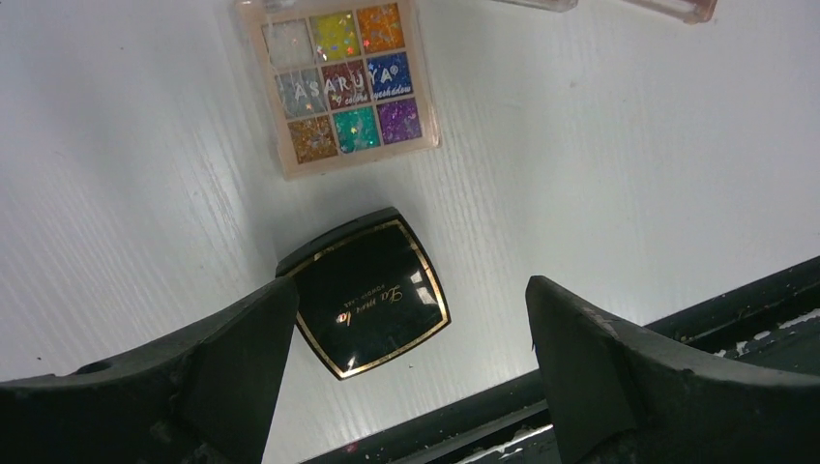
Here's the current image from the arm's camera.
**How far should I advance the hand so its fingertips are level with the glitter palette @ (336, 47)? A rough figure will do. Answer in a sentence.**
The forward distance from the fingertips along the gripper's pointing direction to the glitter palette is 9 cm.

**How far does the black square compact lie from the point of view of this shot? A rough figure will do. Answer in a sentence.**
The distance between the lens and the black square compact is 19 cm.

**Compared with the jaws, is the black square compact on the left or the right? Answer in a sentence.**
With respect to the fingers, the black square compact is located on the left.

**Should you shift left or right to be lined up with the glitter palette? Answer in a sentence.**
To bring the tool in line with the glitter palette, nudge it left.

